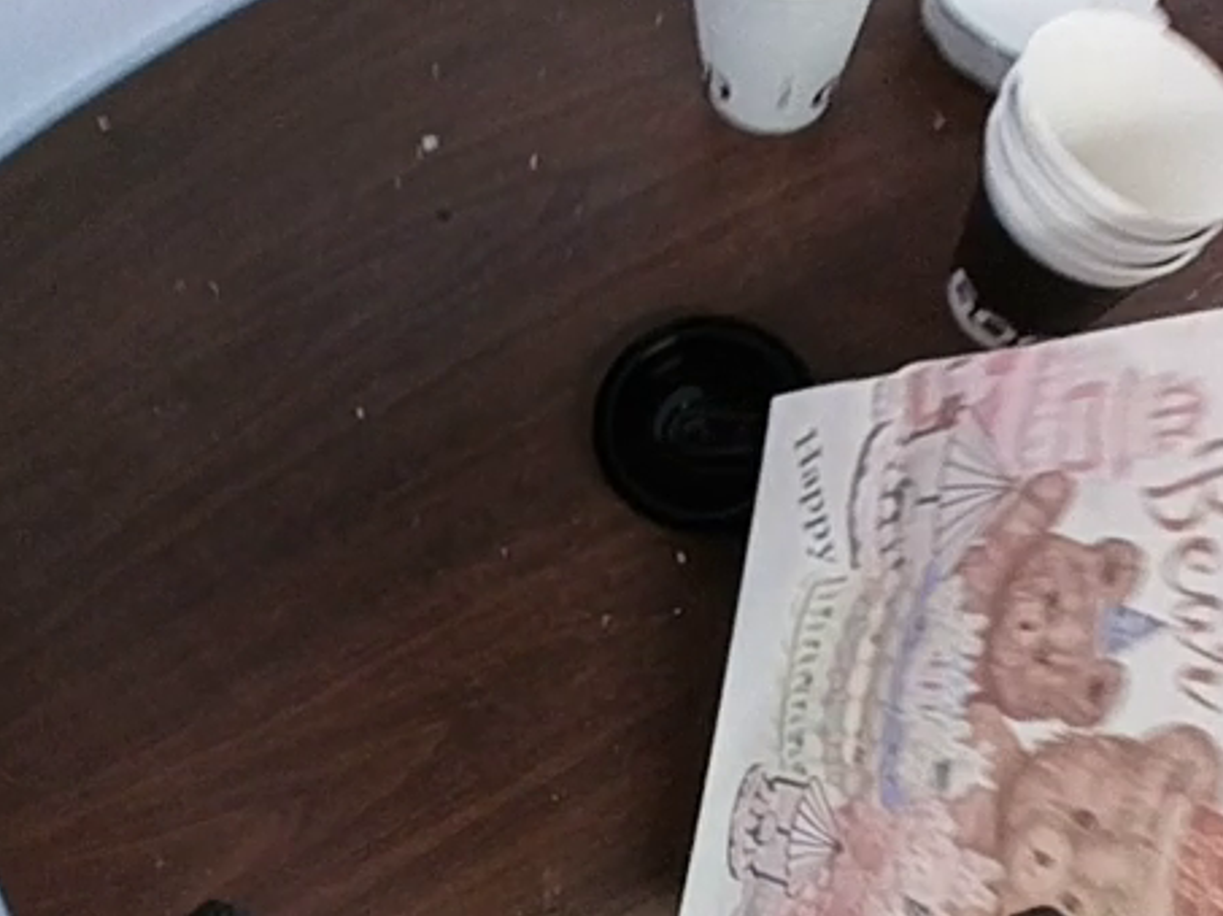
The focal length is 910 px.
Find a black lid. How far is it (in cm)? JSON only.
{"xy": [684, 403], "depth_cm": 36.7}
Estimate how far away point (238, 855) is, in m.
0.343
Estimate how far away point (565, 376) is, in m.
0.383
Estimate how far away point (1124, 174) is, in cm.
29.7
